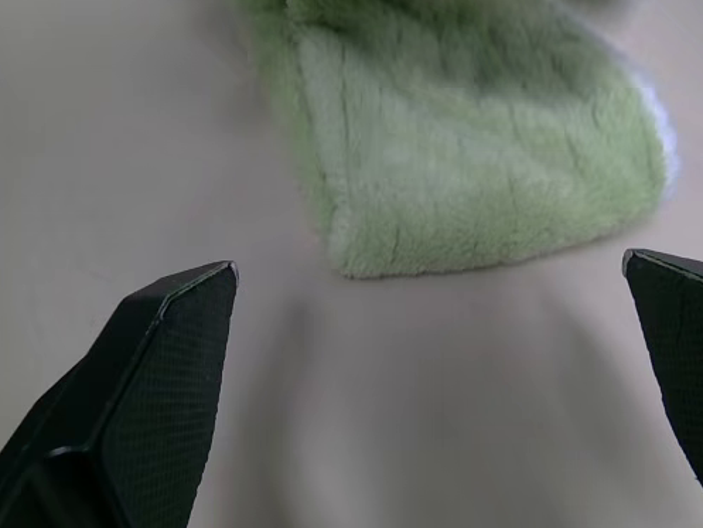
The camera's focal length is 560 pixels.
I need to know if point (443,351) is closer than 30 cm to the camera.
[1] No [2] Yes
[2] Yes
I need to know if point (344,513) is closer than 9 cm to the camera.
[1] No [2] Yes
[1] No
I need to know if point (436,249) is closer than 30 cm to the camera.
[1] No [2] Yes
[2] Yes
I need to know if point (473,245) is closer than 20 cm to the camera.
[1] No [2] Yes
[2] Yes
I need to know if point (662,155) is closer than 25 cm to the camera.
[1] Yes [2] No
[1] Yes
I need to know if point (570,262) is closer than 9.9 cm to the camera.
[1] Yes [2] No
[2] No
